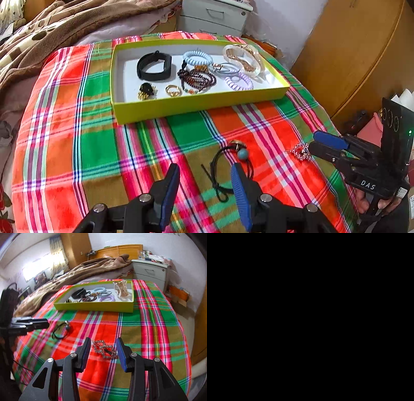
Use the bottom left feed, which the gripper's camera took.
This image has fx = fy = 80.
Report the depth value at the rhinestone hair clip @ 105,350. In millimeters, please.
138 mm.
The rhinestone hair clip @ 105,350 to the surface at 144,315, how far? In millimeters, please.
127 mm.
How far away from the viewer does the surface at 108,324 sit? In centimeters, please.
18.3 cm.
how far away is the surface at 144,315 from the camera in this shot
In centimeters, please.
17.8 cm.
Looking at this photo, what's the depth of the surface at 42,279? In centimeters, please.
155.0 cm.
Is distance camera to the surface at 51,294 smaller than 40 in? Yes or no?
Yes.
